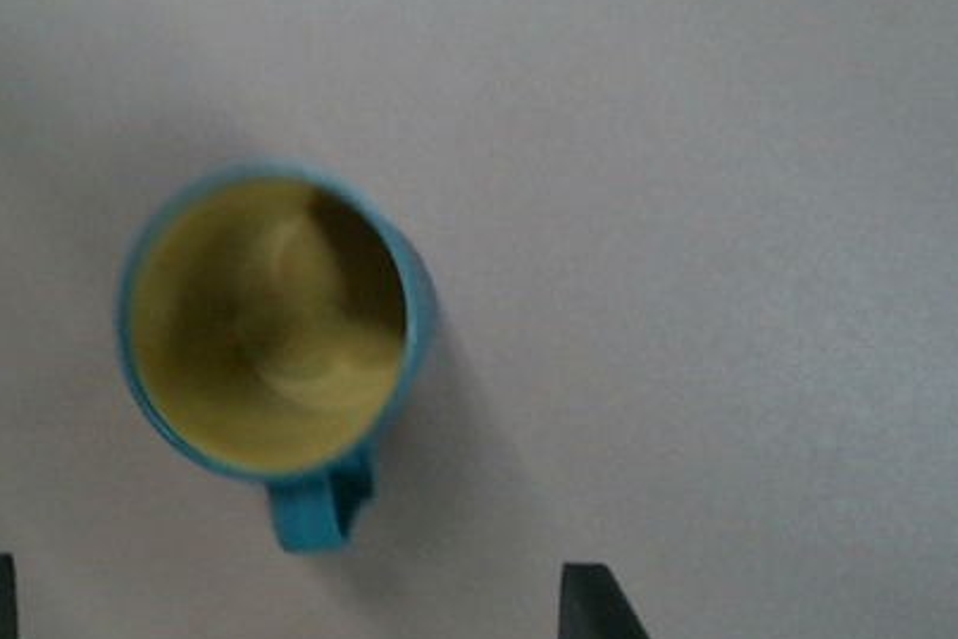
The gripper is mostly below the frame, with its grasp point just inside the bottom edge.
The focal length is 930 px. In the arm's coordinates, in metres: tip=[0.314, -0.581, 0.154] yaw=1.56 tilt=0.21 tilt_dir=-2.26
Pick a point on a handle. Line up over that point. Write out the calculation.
Handle: pixel (318, 509)
Where the gripper would land: (395, 456)
Gap right in the picture ≈ -0.012 m
Gap up in the picture ≈ 0.000 m
Picture right, in the arm's axes = (cos(yaw), sin(yaw)) = (cos(1.56), sin(1.56)) = (0.011, 1.000)
Picture up, in the arm's axes = (-sin(yaw), cos(yaw)) = (-1.000, 0.011)
Move = gap right × picture right + gap up × picture up = -0.012 × (0.011, 1.000) + 0.000 × (-1.000, 0.011) = (0.000, -0.012) m
Goal = tip + move = (0.314, -0.581) + (0.000, -0.012) = (0.314, -0.593) m
Distance to move = √(0.000² + (-0.012)²) = 0.012 m
Lined up to begin with (within 0.02 m)? 0.012 < 0.02, so yes
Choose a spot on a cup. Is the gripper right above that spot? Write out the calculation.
Cup: pixel (275, 301)
Where the gripper would land: (395, 456)
Gap right in the picture ≈ -0.042 m
Gap up in the picture ≈ 0.056 m
Picture right, in the arm's axes = (cos(yaw), sin(yaw)) = (cos(1.56), sin(1.56)) = (0.011, 1.000)
Picture up, in the arm's axes = (-sin(yaw), cos(yaw)) = (-1.000, 0.011)
Move = gap right × picture right + gap up × picture up = -0.042 × (0.011, 1.000) + 0.056 × (-1.000, 0.011) = (-0.056, -0.041) m
Goal = tip + move = (0.314, -0.581) + (-0.056, -0.041) = (0.258, -0.622) m
Distance to move = √((-0.056)² + (-0.041)²) = 0.069 m
Lined up (within 0.02 m)? 0.069 ≥ 0.02, so no
